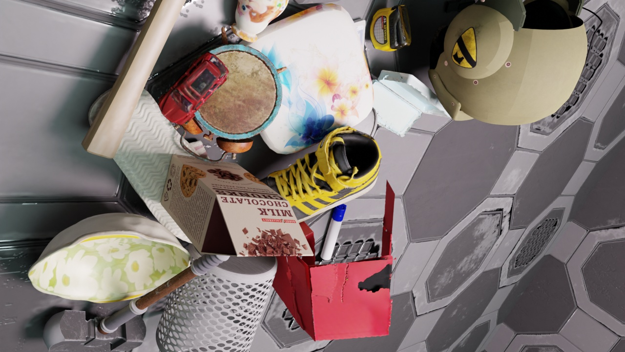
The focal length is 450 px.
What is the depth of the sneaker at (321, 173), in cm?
66.8
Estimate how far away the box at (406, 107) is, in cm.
83.0
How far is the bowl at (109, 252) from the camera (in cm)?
58.7
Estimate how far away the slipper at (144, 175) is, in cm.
60.5
